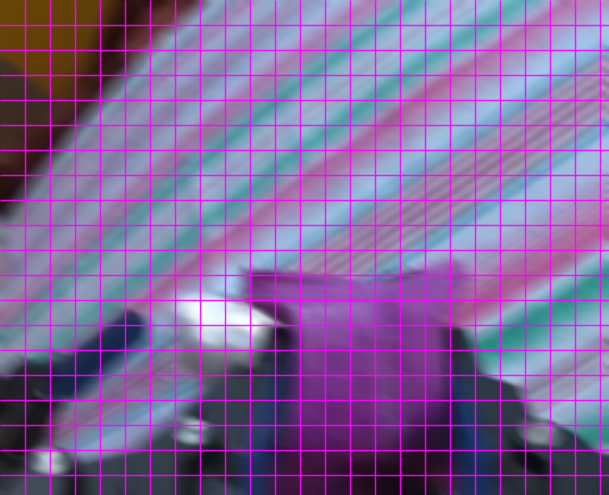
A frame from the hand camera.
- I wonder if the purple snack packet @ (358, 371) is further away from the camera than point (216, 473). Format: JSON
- {"estimate": true}
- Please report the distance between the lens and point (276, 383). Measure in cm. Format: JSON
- {"estimate_cm": 9.5}
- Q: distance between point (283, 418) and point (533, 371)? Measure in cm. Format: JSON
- {"estimate_cm": 10.3}
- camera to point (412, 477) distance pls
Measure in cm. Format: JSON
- {"estimate_cm": 9.4}
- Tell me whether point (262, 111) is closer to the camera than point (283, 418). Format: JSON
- {"estimate": false}
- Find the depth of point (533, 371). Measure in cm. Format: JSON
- {"estimate_cm": 15.4}
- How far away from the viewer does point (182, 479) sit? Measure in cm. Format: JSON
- {"estimate_cm": 6.8}
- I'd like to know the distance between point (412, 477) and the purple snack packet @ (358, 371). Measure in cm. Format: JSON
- {"estimate_cm": 2.7}
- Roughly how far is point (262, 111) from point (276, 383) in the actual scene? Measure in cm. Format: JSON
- {"estimate_cm": 21.7}
